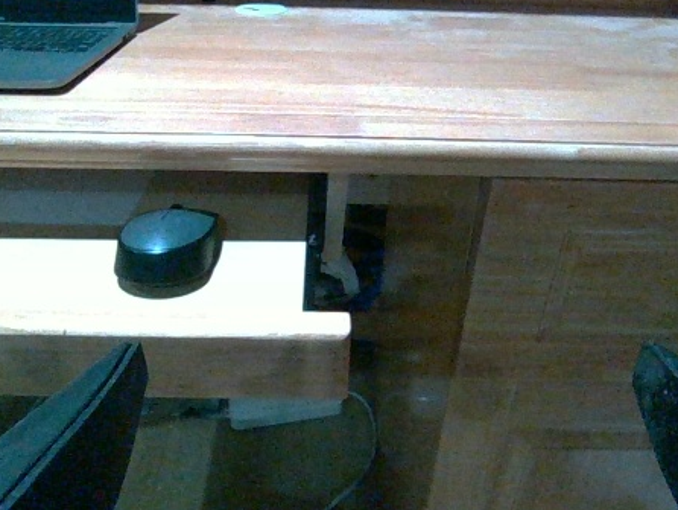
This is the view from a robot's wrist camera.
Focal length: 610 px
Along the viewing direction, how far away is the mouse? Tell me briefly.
The depth is 35.7 cm.
